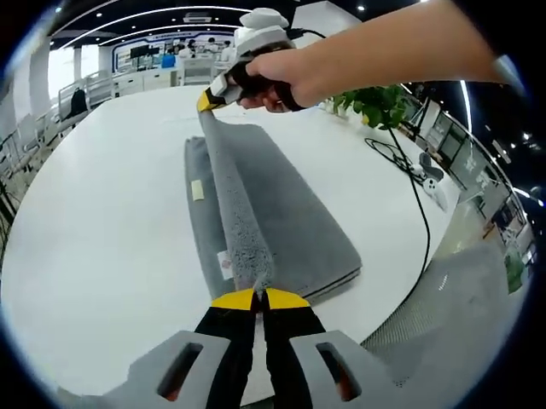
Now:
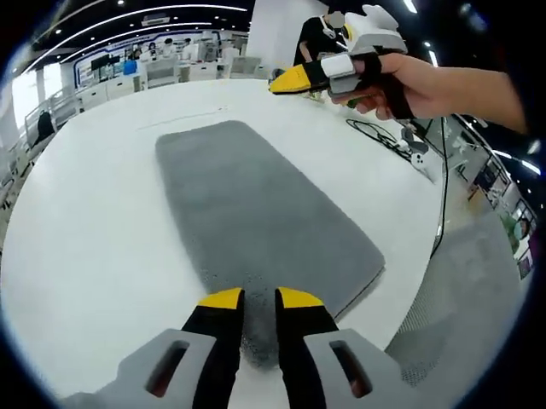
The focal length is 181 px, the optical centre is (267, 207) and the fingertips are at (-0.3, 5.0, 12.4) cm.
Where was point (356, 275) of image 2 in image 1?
[328, 269]
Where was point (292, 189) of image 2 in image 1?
[289, 190]
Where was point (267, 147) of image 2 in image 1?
[276, 152]
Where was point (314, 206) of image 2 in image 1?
[305, 207]
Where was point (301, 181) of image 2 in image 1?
[300, 185]
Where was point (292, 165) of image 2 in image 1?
[296, 171]
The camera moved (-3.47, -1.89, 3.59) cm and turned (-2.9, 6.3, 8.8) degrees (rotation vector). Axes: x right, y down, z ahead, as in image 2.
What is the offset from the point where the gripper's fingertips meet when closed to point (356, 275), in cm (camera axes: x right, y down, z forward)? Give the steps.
Match in image 1: (328, 269)
Lens distortion: too large to triangulate
Estimated depth: about 15.9 cm
Right of the camera: about 9.1 cm
Down from the camera: about 7.0 cm
From the fingertips = (right, down, depth) - fingertips = (9.1, 7.0, 15.9) - (-0.3, 5.0, 12.4) = (9.4, 2.0, 3.5) cm
Between the fingers? no
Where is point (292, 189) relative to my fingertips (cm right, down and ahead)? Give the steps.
Match in image 1: (289, 190)
Lens distortion: small
Without the rotation = (289, 190) rotated by (2.9, -6.3, -8.8) degrees = (266, 179)
Shift in x = 266 - 292 = -26 px
Pixels from centre = 266 - 267 = -1 px
Depth = (focal length * move right - pixels from centre * move ahead) / shift = (181 * (-3.47) - (-1) * 3.59) / (-26) = (-628.07 - (-3.59)) / (-26) = -624.48 / (-26) = 24.0 cm
Right of the camera = (x - centre x) * depth / focal length = (292 - 267) * 24.0 / 181 = 3.3 cm
Down from the camera = (y - centre y) * depth / focal length = (189 - 207) * 24.0 / 181 = -2.4 cm
From the fingertips = (right, down, depth) - fingertips = (3.3, -2.4, 24.0) - (-0.3, 5.0, 12.4) = (3.6, -7.4, 11.6) cm
Between the fingers? no
